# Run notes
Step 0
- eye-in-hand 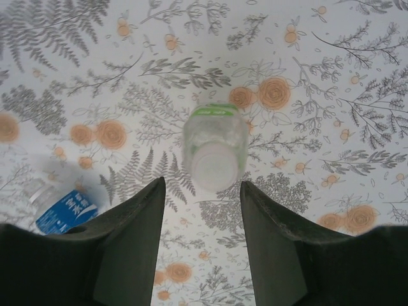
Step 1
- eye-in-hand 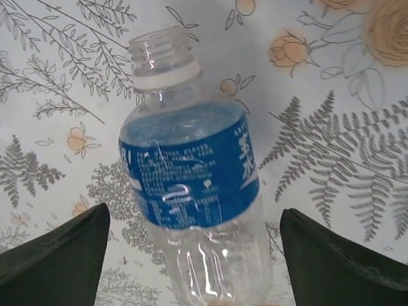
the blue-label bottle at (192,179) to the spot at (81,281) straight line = 60 millimeters
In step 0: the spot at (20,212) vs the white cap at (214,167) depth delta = 204 millimeters
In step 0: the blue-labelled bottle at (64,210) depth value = 307 millimeters
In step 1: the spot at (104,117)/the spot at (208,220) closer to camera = the spot at (208,220)
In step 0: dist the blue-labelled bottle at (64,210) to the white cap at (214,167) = 235 millimeters
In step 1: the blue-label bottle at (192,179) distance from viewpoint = 149 millimeters
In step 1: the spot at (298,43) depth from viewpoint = 178 millimeters
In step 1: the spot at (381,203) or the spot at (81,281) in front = the spot at (81,281)
